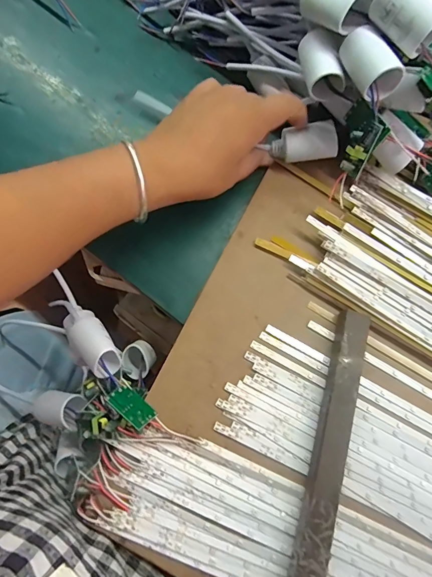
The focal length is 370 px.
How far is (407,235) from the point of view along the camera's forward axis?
30.8 cm

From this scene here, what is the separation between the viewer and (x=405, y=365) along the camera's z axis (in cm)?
29.3

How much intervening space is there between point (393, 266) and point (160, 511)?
0.26 m

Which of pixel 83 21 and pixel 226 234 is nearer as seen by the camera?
pixel 226 234

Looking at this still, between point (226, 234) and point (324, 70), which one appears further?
point (226, 234)

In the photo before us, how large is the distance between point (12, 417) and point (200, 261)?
0.27m

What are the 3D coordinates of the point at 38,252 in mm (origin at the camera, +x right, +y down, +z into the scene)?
(-120, -24, 252)

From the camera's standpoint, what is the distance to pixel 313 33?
273 millimetres

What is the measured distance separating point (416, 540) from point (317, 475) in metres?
0.09

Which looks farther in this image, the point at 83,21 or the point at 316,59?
the point at 83,21

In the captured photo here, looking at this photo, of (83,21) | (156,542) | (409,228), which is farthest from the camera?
(83,21)

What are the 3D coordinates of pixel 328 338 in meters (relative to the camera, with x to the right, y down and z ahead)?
(0.090, 0.040, 0.296)

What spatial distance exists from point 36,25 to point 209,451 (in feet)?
1.39

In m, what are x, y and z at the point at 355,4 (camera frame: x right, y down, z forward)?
(0.094, -0.191, 0.250)

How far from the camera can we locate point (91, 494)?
27.3 cm

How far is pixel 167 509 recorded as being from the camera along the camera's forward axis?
10.49 inches

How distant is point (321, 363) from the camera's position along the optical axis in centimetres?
29.2

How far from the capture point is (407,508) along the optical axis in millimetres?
272

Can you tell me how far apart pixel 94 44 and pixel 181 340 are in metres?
0.30

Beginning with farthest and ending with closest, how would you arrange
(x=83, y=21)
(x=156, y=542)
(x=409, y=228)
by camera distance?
(x=83, y=21)
(x=409, y=228)
(x=156, y=542)

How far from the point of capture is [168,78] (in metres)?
0.35

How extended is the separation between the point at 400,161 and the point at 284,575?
12.42 inches

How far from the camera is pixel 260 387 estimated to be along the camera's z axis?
28.4 centimetres
